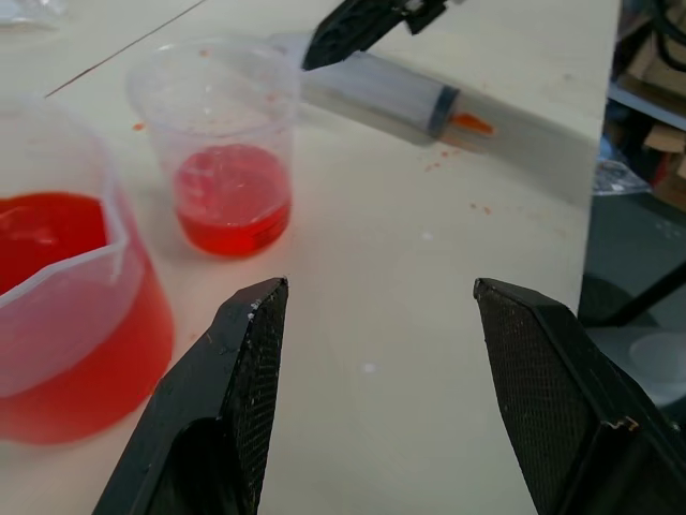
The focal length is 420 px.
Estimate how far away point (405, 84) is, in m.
0.351
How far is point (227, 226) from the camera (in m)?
0.219
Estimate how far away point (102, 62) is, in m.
0.335
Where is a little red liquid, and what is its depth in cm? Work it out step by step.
Pixel: (222, 187)
Edge pixels: (177, 202), (290, 197)
Size in the image = √((290 - 177)² + (202 - 197)²) = 113 px
Actual size ≈ 6.0 cm
Depth = focal length × actual size / size in the image = 420 × 6.0 / 113 = 22.3 cm
